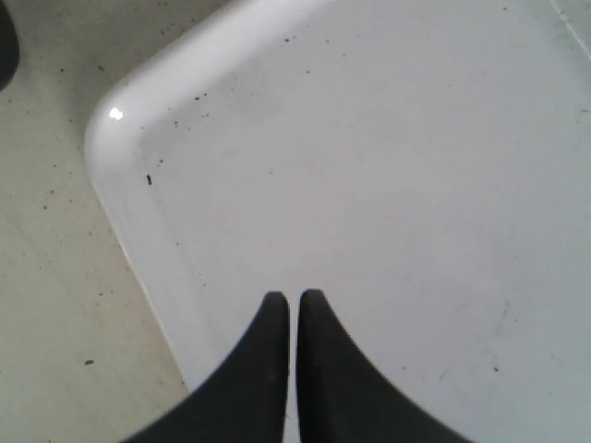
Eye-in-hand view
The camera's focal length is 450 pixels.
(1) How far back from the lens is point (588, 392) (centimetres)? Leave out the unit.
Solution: 15.6
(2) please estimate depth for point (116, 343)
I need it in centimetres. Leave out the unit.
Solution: 20.1
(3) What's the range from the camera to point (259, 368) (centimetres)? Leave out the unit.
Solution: 7.9
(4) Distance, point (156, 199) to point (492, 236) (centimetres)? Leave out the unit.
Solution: 13.6
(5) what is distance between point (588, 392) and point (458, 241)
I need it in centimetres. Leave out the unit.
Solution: 6.5
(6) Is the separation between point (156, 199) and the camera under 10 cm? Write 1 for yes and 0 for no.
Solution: 0
